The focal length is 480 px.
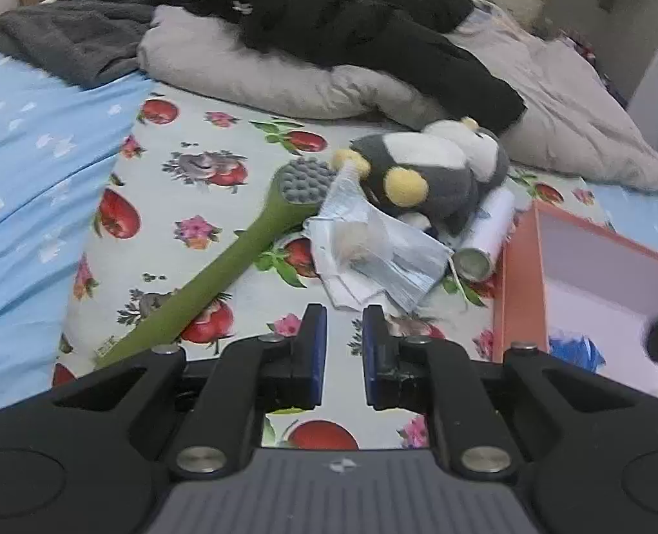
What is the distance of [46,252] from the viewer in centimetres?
48.4

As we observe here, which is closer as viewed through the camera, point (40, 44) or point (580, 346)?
point (580, 346)

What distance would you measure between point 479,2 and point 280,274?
1.324 meters

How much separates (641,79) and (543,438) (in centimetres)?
233.3

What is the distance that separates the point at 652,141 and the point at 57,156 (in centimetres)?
249.2

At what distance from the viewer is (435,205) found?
0.632 metres

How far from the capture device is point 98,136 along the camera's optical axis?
0.646 metres

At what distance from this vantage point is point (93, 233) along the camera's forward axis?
0.489m

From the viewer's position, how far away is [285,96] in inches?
31.65

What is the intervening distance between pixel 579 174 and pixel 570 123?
14.4 centimetres

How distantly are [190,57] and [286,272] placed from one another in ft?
1.582

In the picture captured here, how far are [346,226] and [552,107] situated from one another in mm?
747

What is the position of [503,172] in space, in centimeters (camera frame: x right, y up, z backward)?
(29.0, 15.3, -75.5)

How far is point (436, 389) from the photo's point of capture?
84 mm

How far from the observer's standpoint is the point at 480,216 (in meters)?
0.690

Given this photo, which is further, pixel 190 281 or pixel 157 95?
pixel 157 95

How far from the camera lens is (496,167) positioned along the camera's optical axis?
736 mm

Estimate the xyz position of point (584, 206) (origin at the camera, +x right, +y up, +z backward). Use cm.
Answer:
(52.9, 11.3, -89.4)

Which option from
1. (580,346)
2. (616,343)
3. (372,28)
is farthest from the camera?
(372,28)

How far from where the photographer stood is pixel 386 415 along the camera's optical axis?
48.0cm

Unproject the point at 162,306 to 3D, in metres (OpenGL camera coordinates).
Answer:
(-0.169, -0.043, -0.469)

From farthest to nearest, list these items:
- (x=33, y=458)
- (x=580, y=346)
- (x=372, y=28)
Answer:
(x=372, y=28), (x=580, y=346), (x=33, y=458)

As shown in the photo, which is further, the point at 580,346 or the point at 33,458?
the point at 580,346
